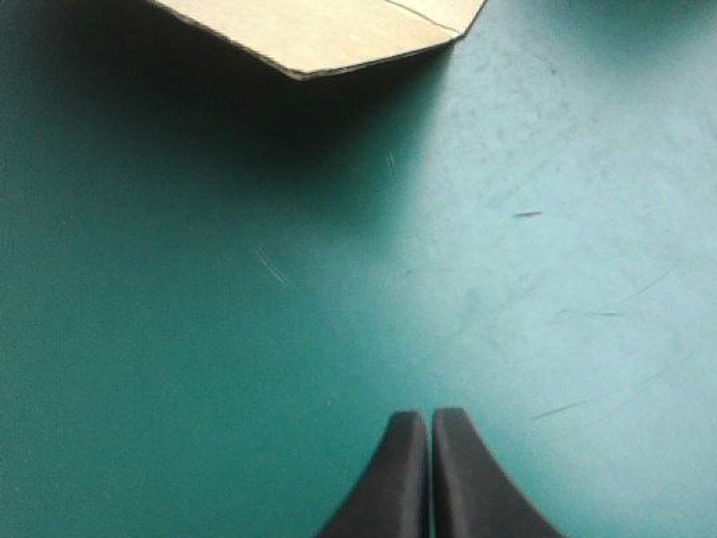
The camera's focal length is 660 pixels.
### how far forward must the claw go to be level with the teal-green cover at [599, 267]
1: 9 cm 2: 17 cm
1

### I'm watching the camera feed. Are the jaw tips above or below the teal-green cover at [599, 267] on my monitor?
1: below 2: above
1

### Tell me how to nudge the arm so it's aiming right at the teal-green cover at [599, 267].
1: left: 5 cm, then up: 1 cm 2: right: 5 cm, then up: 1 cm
2

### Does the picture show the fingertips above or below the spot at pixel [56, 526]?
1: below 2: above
2

